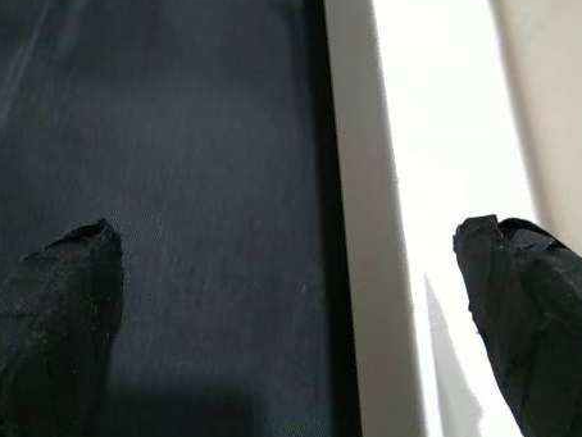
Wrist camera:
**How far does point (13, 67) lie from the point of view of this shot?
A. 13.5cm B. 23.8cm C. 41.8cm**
A. 13.5cm

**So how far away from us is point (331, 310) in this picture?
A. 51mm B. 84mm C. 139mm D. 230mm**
C. 139mm

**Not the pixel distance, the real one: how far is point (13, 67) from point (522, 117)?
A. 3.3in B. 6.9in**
B. 6.9in

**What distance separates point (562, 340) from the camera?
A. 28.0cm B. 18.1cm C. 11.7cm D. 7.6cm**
D. 7.6cm

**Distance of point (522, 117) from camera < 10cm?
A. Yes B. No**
B. No

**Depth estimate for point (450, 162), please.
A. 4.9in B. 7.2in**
B. 7.2in

